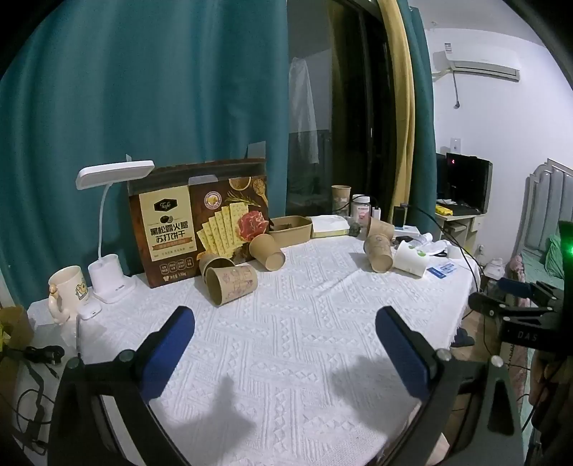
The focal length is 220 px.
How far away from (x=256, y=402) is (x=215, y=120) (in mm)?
650

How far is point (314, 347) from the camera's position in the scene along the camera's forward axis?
0.997 ft

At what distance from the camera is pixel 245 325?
0.351 meters

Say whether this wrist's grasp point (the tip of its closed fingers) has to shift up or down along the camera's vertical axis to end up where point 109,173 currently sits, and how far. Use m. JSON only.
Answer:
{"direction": "up", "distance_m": 0.147}

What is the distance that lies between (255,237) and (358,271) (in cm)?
26.6

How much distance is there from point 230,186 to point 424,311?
1.620 feet

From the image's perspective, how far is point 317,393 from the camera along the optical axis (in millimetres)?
228

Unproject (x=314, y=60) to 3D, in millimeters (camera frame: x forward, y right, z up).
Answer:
(1189, 228, 1351)

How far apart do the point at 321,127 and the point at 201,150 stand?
1102 millimetres

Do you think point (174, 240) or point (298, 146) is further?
point (298, 146)

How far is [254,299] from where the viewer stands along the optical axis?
0.423 meters

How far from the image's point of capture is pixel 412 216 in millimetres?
1115

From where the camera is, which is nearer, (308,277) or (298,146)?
(308,277)

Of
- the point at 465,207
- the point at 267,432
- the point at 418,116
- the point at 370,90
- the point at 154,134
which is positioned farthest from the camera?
the point at 465,207

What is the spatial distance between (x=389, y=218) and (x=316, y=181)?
588 millimetres

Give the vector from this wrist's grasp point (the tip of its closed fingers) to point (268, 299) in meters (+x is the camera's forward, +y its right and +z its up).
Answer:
(0.292, -0.029, -0.072)

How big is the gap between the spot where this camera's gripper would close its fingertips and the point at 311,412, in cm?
17.9

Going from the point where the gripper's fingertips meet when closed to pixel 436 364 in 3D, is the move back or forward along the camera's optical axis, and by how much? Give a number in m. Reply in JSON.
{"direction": "back", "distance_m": 0.074}

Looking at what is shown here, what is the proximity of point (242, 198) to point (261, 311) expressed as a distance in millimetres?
271

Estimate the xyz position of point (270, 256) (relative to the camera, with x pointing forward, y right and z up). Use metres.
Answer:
(0.509, -0.030, -0.027)

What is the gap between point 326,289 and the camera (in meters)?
0.446

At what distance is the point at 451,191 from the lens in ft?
4.782

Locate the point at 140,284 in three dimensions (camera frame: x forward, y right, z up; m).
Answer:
(0.448, -0.347, -0.098)

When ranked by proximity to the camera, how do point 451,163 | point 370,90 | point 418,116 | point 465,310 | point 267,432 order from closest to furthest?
point 267,432 → point 465,310 → point 418,116 → point 370,90 → point 451,163

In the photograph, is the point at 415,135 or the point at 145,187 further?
the point at 415,135

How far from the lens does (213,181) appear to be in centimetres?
45.5

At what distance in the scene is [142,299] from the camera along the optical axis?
39.7 centimetres
